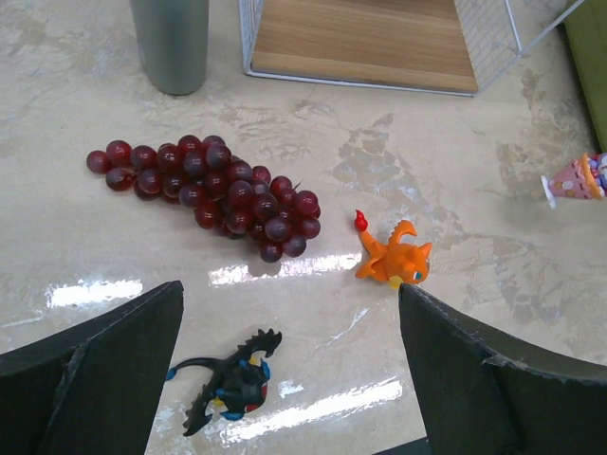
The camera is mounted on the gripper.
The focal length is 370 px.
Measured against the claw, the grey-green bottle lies left.
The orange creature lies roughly twenty centimetres from the fingertips.
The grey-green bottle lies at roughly twenty-eight centimetres from the camera.
